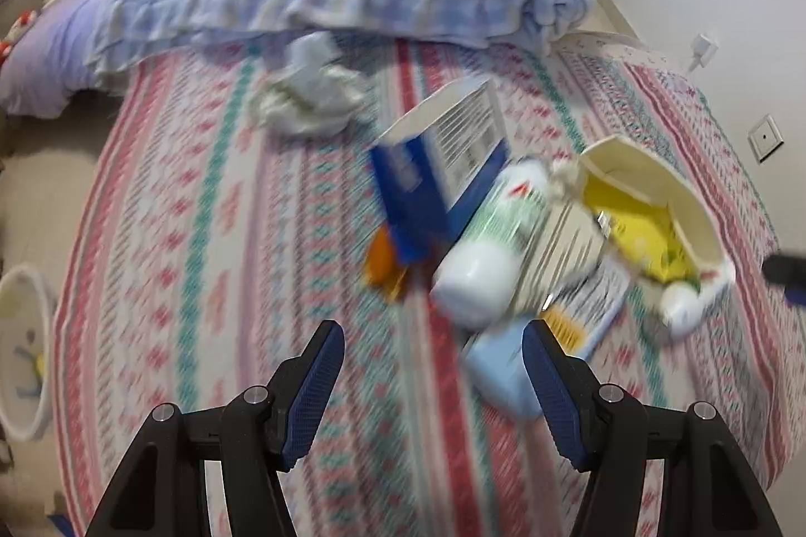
Which one is more in the foreground, the yellow-lined carton or the blue-and-white box? -> blue-and-white box
What is the distance between the patterned rug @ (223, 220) and the orange scrap @ (384, 261), measured point to point in mm? Leave out the unit. -> 123
To pick up the white bottle, how wide is it across in mm? Leave out the unit. -> 31
Ranking the orange scrap and the white bottle by distance from the camera, which comes out farther? -> orange scrap
If I'm looking through this camera, how far away is the patterned rug in mm? Leave out the unit. -> 207
Tell me which of the crumpled white wrapper and the pale blue packet is more distant from the lens. -> crumpled white wrapper
I'm wondering how far the pale blue packet @ (501, 369) is from the white bottle @ (490, 253). Use mm. Leave out the unit. -> 57
